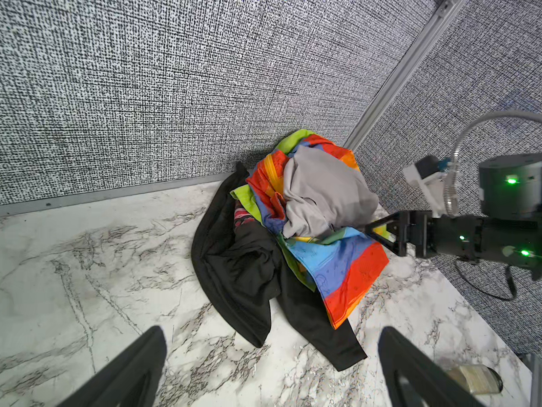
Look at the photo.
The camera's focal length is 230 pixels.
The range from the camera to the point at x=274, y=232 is 0.385 m.
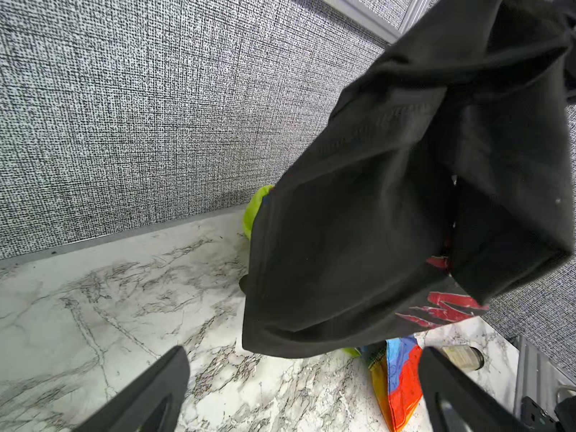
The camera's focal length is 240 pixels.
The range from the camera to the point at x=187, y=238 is 0.530 m.
